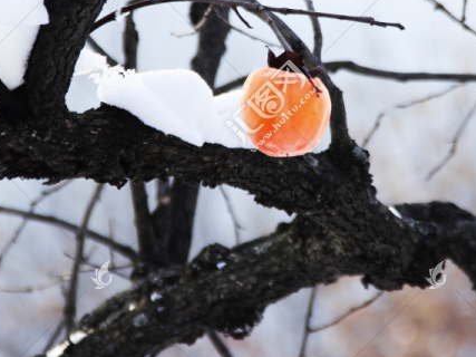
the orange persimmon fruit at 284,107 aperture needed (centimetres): 6
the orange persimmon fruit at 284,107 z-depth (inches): 21
